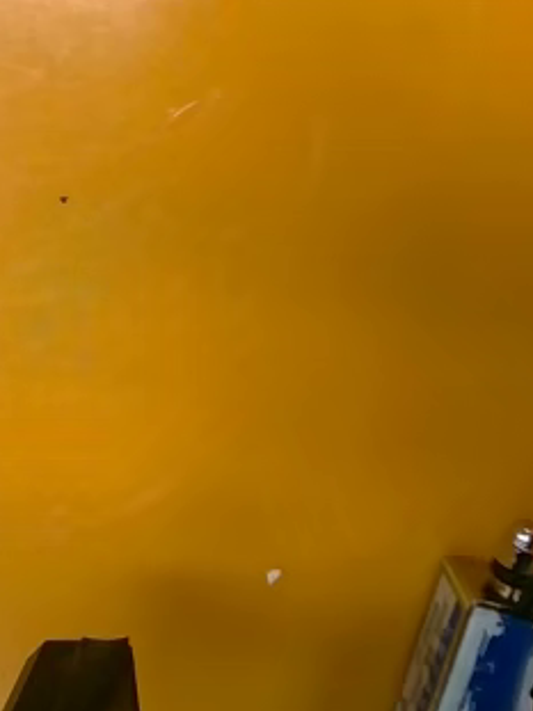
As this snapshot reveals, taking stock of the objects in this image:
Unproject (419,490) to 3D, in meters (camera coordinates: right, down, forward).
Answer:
(0.022, 0.019, 0.131)

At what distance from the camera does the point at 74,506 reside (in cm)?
12.8

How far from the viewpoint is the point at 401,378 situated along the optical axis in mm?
127

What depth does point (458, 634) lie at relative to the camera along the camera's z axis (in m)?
0.123

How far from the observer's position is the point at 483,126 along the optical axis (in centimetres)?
11.9

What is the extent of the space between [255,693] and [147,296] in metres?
0.061

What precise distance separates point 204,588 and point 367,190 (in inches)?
2.38

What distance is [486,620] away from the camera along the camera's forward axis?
12.2cm

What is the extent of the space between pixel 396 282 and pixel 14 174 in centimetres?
5.2

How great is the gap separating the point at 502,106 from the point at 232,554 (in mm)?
73

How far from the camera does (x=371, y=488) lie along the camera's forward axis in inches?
5.15

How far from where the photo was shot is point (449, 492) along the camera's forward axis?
132 millimetres

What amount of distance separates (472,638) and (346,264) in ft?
0.173

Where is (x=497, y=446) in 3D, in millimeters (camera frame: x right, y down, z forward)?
(34, 13, 130)

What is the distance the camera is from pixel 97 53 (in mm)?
113

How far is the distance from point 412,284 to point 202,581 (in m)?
0.051

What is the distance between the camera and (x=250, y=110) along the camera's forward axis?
11.6cm

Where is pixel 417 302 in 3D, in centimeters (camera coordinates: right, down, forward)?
(2.1, -0.7, 12.4)
